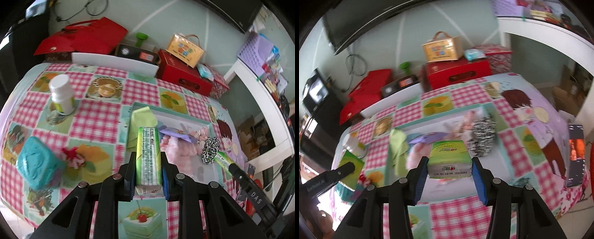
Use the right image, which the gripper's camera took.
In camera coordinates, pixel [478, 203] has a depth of seven inches.
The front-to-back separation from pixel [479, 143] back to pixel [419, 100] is eight inches.
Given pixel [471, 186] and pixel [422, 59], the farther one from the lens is pixel [422, 59].
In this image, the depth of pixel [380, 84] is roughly twenty inches.
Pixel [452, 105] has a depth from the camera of fifteen inches.
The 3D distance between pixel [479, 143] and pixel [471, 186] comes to four inches.
